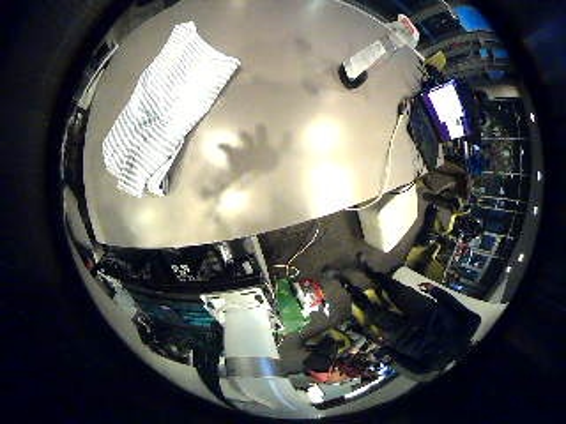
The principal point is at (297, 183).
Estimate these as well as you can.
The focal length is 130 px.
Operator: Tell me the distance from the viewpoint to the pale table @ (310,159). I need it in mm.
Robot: 283 millimetres
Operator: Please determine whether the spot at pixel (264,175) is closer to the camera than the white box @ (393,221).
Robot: Yes
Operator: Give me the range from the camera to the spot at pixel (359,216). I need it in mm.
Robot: 1125 millimetres
